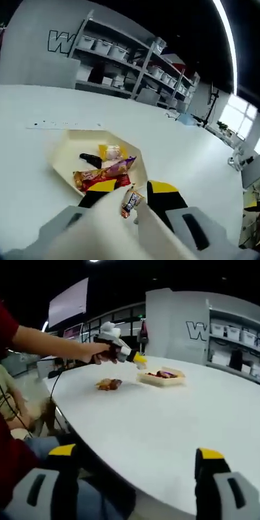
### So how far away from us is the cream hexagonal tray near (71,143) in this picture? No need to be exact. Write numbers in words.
ten inches

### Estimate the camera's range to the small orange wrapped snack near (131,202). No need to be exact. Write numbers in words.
four inches

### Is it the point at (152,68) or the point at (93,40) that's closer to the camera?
the point at (93,40)

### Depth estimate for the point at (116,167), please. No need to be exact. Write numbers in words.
eight inches

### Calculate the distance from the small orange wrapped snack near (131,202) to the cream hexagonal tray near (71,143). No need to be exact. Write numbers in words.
eight inches

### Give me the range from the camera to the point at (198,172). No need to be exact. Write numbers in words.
thirteen inches

